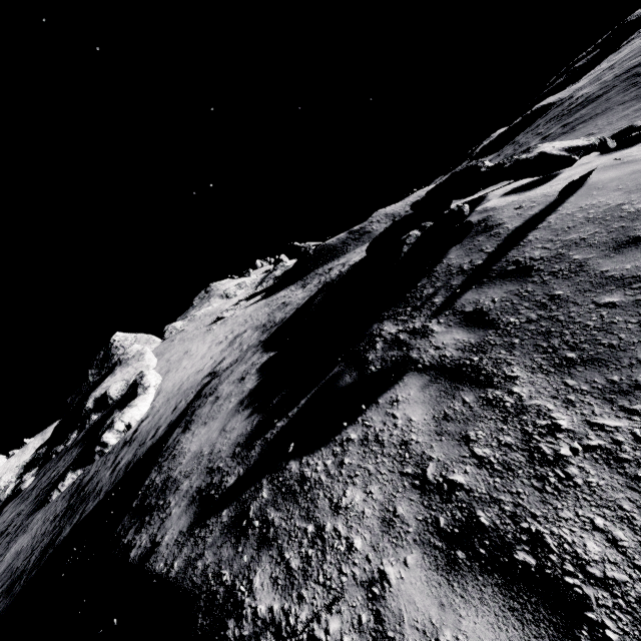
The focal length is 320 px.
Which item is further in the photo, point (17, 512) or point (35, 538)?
point (17, 512)

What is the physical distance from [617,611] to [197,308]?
6040 cm

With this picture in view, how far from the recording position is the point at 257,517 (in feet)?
11.8

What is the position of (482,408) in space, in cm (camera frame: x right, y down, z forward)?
(172, 93, 341)

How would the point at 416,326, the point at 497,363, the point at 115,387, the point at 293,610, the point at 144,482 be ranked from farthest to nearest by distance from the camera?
the point at 115,387, the point at 144,482, the point at 416,326, the point at 497,363, the point at 293,610

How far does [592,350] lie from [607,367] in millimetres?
265

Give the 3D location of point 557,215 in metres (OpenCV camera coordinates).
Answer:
(4.02, -1.77, 5.43)

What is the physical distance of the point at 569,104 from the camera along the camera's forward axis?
59.3 feet

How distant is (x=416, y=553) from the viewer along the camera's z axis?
8.32ft

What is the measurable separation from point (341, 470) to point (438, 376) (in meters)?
1.70

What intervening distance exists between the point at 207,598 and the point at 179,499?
2.79 meters

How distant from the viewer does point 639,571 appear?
1.90m

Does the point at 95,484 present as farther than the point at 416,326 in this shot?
Yes

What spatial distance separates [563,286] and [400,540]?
3677mm

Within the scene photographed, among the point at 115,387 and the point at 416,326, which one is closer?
the point at 416,326

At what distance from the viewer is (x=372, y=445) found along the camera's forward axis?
3693 mm

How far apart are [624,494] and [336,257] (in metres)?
34.9

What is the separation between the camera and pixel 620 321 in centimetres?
333

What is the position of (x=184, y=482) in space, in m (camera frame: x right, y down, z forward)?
(-2.55, 3.04, 6.02)

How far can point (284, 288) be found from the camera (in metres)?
40.3

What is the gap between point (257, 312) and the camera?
116 feet

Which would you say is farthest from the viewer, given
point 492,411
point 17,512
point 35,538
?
point 17,512

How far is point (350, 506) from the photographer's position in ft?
10.4
